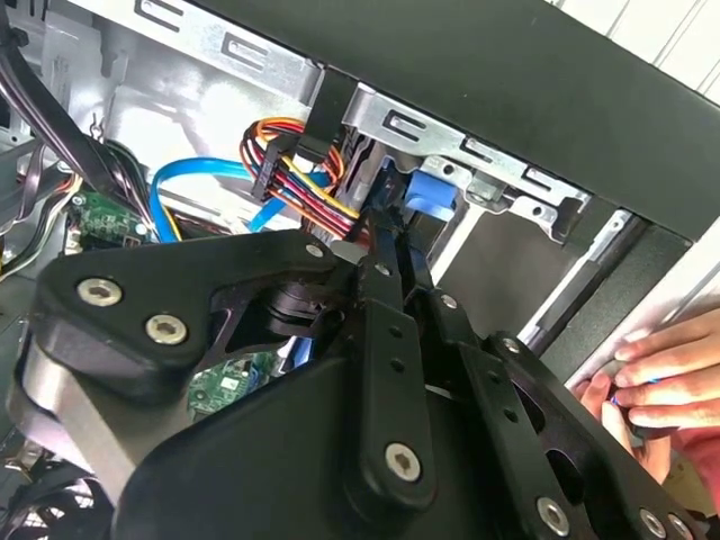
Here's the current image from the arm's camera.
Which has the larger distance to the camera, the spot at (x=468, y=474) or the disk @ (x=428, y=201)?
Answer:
the disk @ (x=428, y=201)
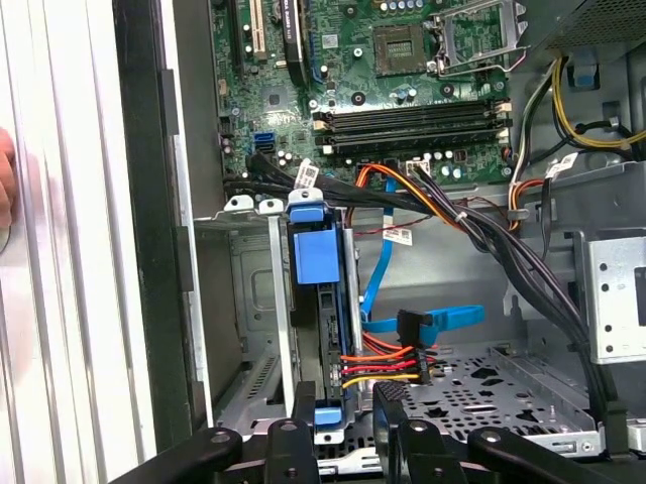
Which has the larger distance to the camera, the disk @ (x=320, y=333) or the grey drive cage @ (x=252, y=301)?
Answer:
the grey drive cage
